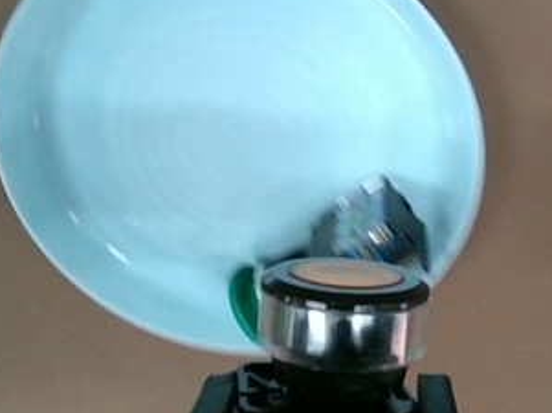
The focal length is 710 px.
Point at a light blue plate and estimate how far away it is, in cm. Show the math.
Position in the image: (208, 72)
Edge pixels: (15, 207), (445, 37)
Size in pixels = sqrt((445 - 15)^2 + (207 - 37)^2) = 462 px
Real size: about 17.9 cm
Distance from the camera = focal length * real size / size in pixels = 710 * 17.9 / 462 = 27.5 cm
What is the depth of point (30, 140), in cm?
27.4
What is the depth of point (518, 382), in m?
0.34
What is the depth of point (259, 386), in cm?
14.8
